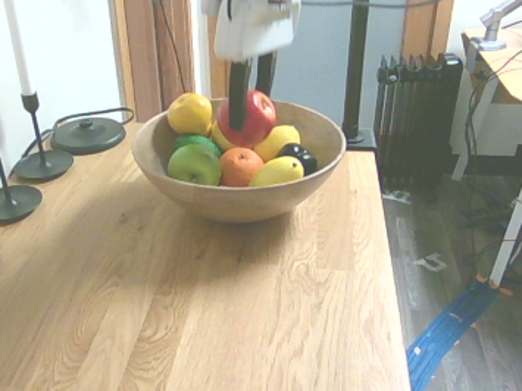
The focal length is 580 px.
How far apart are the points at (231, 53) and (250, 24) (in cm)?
4.4
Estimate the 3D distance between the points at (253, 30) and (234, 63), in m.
0.05
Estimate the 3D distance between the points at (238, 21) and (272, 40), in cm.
11.1
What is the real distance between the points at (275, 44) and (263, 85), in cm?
6.1
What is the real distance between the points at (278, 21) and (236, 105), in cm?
12.6
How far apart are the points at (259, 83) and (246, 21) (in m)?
0.15
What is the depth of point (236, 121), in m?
0.77
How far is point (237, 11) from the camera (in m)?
0.67
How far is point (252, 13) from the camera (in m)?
0.69
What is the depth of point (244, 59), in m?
0.72
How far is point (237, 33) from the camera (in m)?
0.67
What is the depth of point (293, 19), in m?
0.82
